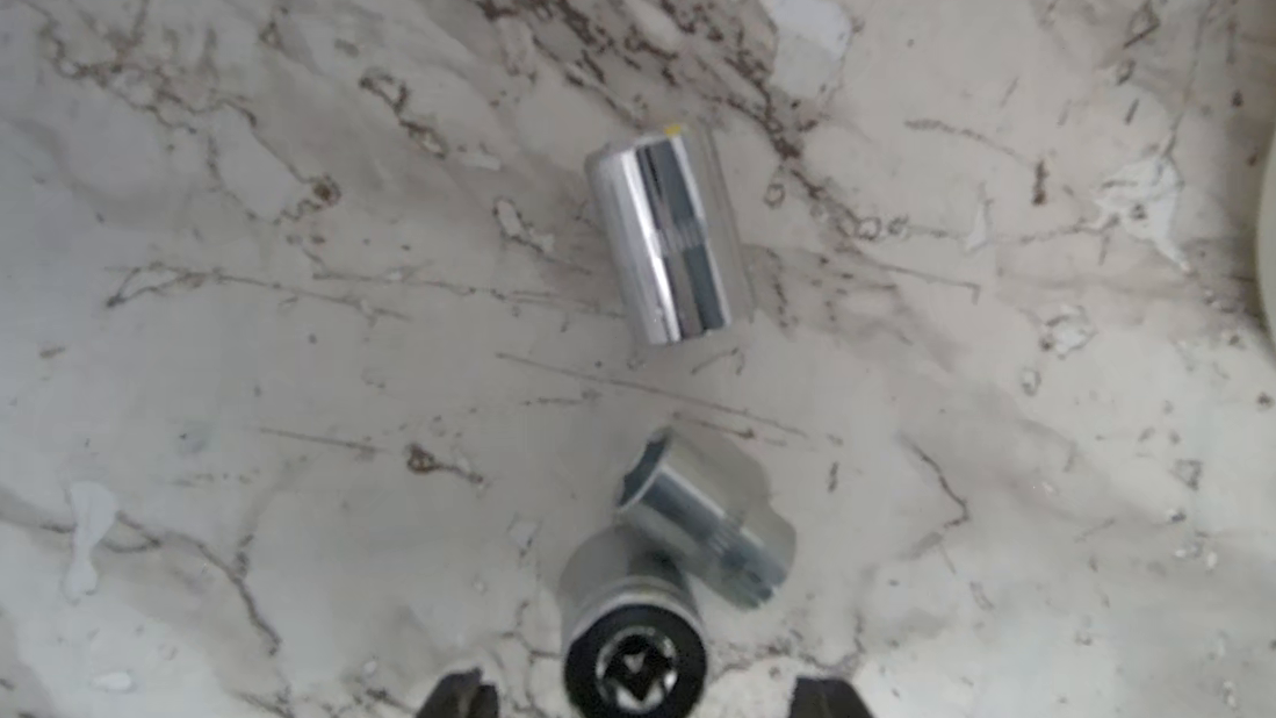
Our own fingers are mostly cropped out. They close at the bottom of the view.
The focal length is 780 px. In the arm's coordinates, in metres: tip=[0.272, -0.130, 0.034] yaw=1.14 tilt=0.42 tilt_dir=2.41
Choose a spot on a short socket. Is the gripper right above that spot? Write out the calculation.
Short socket: pixel (633, 646)
Where the gripper would land: (633, 680)
Error right in the picture ≈ 0.000 m
Error up in the picture ≈ 0.004 m
Picture right, in the arm's axes = (cos(yaw), sin(yaw)) = (cos(1.14), sin(1.14)) = (0.418, 0.909)
Picture up, in the arm's axes = (-sin(yaw), cos(yaw)) = (-0.909, 0.418)
Move = error right · picture right + error up · picture up = 0.000 · (0.418, 0.909) + 0.004 · (-0.909, 0.418) = (-0.004, 0.002) m
Target = tip + move = (0.272, -0.130) + (-0.004, 0.002) = (0.268, -0.128) m
Length of the move = √((-0.004)² + 0.002²) = 0.004 m
Lined up (within 0.02 m)? 0.004 < 0.02, so yes
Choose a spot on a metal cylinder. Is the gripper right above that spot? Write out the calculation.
Metal cylinder: pixel (694, 486)
Where the gripper would land: (633, 680)
Error right in the picture ≈ 0.009 m
Error up in the picture ≈ 0.022 m
Picture right, in the arm's axes = (cos(yaw), sin(yaw)) = (cos(1.14), sin(1.14)) = (0.418, 0.909)
Picture up, in the arm's axes = (-sin(yaw), cos(yaw)) = (-0.909, 0.418)
Move = error right · picture right + error up · picture up = 0.009 · (0.418, 0.909) + 0.022 · (-0.909, 0.418) = (-0.016, 0.017) m
Target = tip + move = (0.272, -0.130) + (-0.016, 0.017) = (0.256, -0.113) m
Length of the move = √((-0.016)² + 0.017²) = 0.023 m
Lined up (within 0.02 m)? 0.023 ≥ 0.02, so no
